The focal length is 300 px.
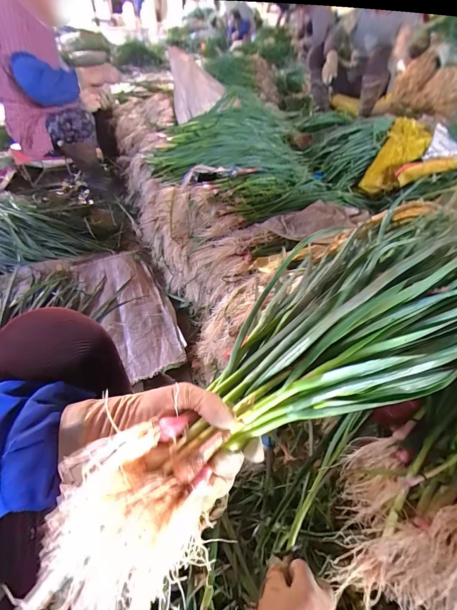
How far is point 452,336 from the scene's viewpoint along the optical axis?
0.32 m

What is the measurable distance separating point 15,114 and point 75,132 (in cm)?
31.0

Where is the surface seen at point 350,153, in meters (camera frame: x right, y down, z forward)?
(0.471, -0.585, 1.175)

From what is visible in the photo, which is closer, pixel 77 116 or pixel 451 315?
pixel 451 315

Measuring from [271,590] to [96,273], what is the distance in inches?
38.90

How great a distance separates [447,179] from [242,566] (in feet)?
4.18

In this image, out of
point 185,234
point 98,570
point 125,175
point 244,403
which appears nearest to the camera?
point 98,570

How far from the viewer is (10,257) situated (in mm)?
1066

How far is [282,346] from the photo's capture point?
0.985ft

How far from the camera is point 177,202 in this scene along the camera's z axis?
0.90 m

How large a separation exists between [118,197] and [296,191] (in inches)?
36.32

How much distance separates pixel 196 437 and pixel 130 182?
130.7cm

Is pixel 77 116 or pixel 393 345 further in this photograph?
pixel 77 116

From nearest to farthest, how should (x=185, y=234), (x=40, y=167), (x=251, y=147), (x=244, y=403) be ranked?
(x=244, y=403) → (x=185, y=234) → (x=251, y=147) → (x=40, y=167)

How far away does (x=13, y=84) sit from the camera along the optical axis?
1.16m

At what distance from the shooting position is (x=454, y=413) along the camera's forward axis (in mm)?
342

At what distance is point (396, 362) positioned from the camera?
0.946ft

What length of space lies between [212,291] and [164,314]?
0.19 m

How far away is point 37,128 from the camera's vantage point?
1238 millimetres

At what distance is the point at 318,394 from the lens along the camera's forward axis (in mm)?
272

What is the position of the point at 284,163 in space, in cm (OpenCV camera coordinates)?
(20.4, -51.8, 111.4)

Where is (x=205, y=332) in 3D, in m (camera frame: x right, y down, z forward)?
(-0.052, 0.060, 0.677)

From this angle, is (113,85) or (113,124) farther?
(113,124)
